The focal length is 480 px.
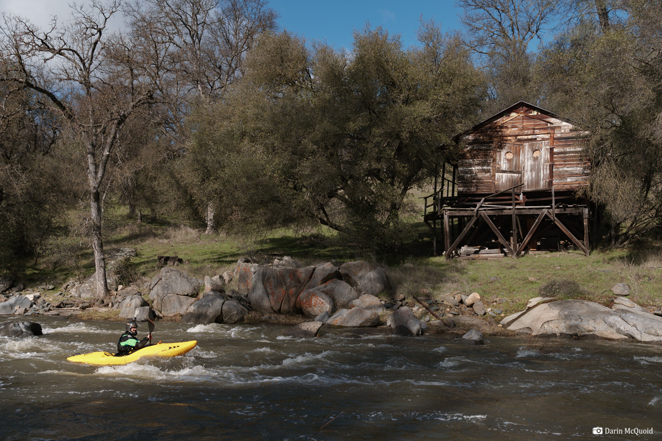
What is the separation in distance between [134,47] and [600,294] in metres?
22.2

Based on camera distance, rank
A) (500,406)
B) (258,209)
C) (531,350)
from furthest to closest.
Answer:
(258,209), (531,350), (500,406)

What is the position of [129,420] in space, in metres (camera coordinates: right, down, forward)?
(-3.41, 3.39, 8.14)

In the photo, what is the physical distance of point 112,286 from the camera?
2205 cm

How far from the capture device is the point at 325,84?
80.0ft

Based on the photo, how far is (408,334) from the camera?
15305 millimetres

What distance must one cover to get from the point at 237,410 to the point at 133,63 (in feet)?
58.8

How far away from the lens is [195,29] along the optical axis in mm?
37344

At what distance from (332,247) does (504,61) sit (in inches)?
930

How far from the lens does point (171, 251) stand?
28.5 meters

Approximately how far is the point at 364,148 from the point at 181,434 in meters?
17.7

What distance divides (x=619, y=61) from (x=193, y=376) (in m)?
17.7

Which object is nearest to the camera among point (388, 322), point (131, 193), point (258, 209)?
point (388, 322)

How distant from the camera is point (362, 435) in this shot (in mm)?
7508

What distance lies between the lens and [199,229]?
113ft

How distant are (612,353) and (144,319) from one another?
15.6 meters

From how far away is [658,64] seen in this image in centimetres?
1625

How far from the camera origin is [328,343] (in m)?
14.0

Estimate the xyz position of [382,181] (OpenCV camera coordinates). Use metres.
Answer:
(2.55, -1.94, 24.06)

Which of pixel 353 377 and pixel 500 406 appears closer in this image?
pixel 500 406

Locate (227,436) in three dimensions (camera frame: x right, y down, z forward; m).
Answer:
(-1.61, 3.37, 7.50)

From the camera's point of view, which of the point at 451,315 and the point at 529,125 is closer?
the point at 451,315

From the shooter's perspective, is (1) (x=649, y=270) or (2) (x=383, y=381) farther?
(1) (x=649, y=270)
